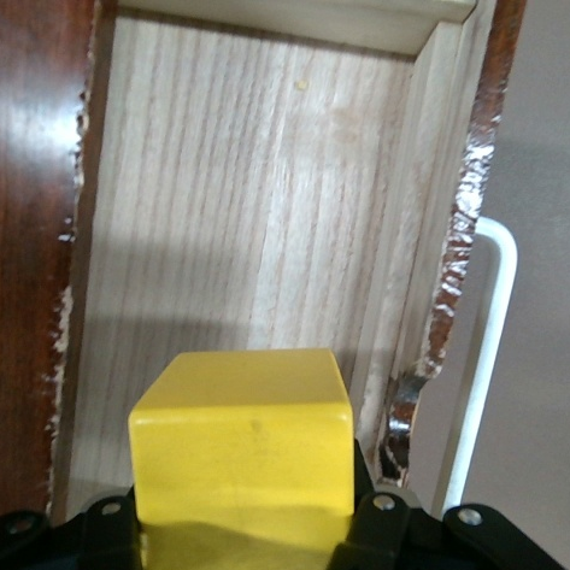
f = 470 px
Compared to 1 inch, is the yellow block wider? Answer yes or no. yes
So how far away from us is the yellow block in this picture (inches)? Tell me briefly. From the lens, the yellow block is about 4.4 inches away.
